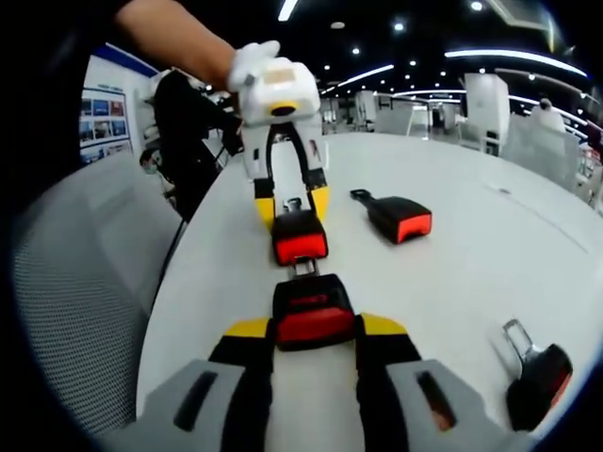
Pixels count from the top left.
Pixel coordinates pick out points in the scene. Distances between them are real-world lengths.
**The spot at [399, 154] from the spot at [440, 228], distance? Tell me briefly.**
The distance is about 46.7 centimetres.

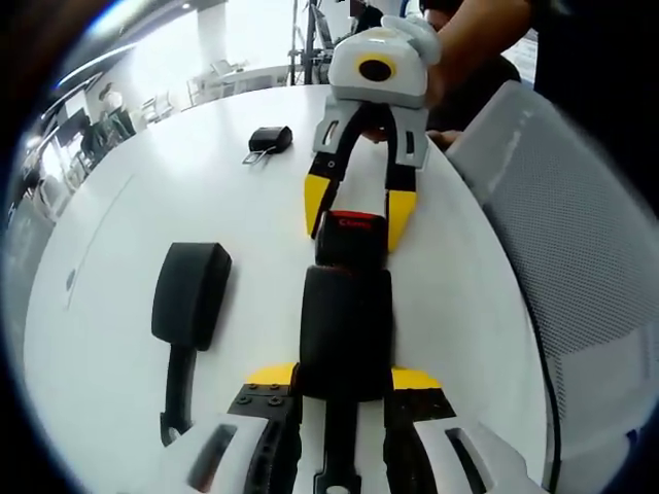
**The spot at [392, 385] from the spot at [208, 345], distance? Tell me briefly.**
The distance is about 12.2 centimetres.

